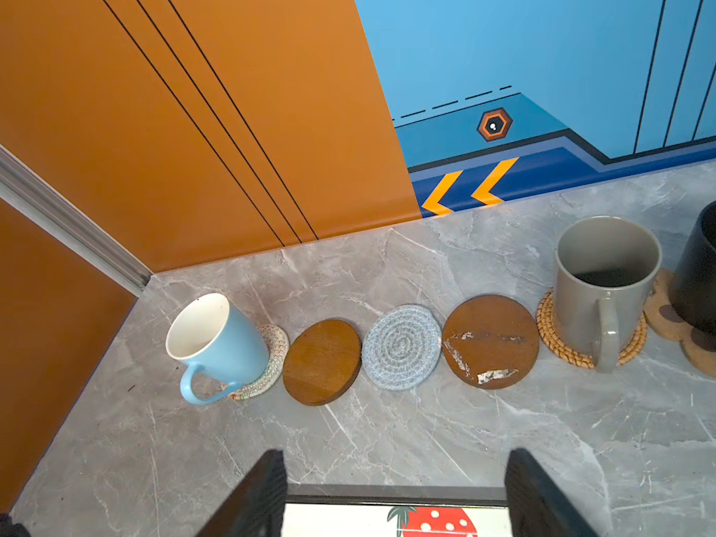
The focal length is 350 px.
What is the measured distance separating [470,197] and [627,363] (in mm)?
318

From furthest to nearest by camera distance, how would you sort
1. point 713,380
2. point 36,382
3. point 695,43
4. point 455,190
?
point 36,382 → point 455,190 → point 695,43 → point 713,380

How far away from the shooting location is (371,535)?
1.079ft

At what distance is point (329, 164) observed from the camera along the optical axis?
551 mm

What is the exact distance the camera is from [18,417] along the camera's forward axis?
59.1 cm

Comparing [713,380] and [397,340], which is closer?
[713,380]

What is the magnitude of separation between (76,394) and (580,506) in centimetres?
76.3

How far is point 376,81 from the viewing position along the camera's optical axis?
17.76 inches

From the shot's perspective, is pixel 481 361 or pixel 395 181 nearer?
pixel 481 361

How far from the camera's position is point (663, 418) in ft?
0.937

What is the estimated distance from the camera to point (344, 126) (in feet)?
1.650

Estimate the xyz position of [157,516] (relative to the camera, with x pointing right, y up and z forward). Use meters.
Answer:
(-0.227, -0.269, 0.439)

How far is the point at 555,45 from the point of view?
38.6cm

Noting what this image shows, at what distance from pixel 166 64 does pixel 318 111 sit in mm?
193

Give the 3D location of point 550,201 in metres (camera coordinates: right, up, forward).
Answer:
(0.285, 0.094, 0.486)

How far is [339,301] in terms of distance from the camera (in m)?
0.530

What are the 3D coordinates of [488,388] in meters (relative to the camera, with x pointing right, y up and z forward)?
(0.142, -0.121, 0.363)

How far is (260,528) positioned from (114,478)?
1.797ft

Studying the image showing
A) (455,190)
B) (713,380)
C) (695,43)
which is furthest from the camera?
(455,190)

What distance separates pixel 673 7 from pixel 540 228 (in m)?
0.262

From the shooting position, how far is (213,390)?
0.521 meters

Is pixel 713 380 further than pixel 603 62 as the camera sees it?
No

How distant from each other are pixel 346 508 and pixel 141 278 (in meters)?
0.666
